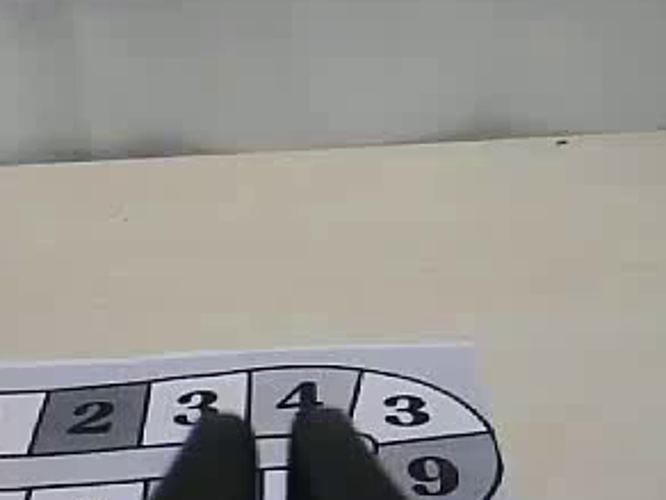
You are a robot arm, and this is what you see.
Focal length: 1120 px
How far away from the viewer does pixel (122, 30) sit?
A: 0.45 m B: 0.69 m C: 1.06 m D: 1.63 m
B: 0.69 m
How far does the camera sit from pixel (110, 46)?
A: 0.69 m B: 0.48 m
A: 0.69 m
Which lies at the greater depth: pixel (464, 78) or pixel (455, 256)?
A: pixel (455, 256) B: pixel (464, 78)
B: pixel (464, 78)
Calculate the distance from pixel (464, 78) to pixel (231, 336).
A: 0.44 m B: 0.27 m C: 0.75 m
B: 0.27 m
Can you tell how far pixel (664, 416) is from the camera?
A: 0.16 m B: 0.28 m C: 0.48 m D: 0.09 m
C: 0.48 m
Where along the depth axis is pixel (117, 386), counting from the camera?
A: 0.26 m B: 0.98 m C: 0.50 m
C: 0.50 m
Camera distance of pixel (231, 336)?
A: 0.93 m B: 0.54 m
B: 0.54 m
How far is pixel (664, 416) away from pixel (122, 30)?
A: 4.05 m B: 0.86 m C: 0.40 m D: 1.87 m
C: 0.40 m
